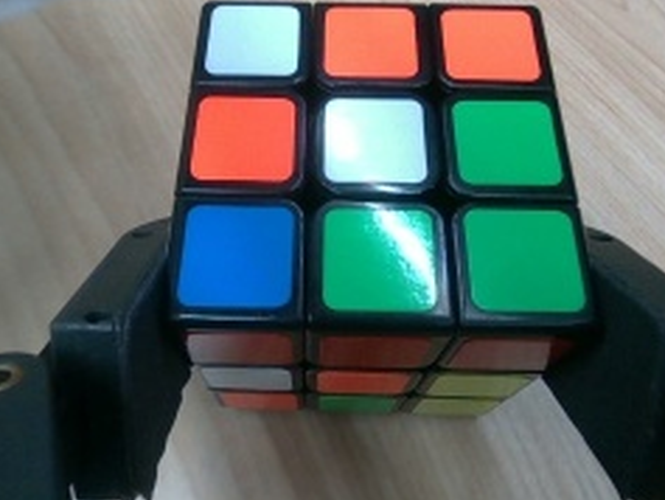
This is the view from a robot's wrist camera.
Question: Depth of the surface at (542, 220) from the viewer, in cm?
Answer: 7.4

Question: Which of these is closer to the viewer: the surface at (397, 448) or the surface at (551, 43)?
Answer: surface at (397, 448)

Question: As seen in the photo, which lies farther from the camera: the surface at (192, 478) or the surface at (175, 57)?
Answer: surface at (175, 57)

Question: How far off is the surface at (551, 43) from the surface at (397, 448), in cm?
Answer: 12.0

Question: What's the range from the camera to the surface at (209, 91), in cm?
Answer: 8.1

Question: Measure how far the surface at (192, 478) and the surface at (209, 91) are from each other. [cm]
Answer: 8.1

Question: For this image, determine the depth of the surface at (273, 203). [cm]
Answer: 7.4

